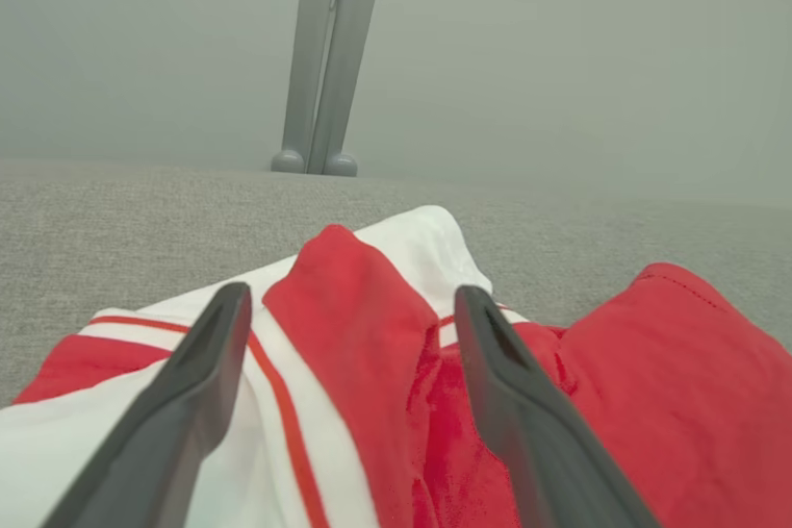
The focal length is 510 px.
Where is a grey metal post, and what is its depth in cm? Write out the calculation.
Location: (340, 43)
Endpoints: (294, 37), (364, 47)
Size in pixels = √((364 − 294)² + (47 − 37)²) = 71 px
Actual size ≈ 7.7 cm
Distance from the camera = focal length × actual size / size in pixels = 510 × 7.7 / 71 = 55.3 cm
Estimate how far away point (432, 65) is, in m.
0.58
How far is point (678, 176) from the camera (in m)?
0.76
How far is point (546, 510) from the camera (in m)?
0.07
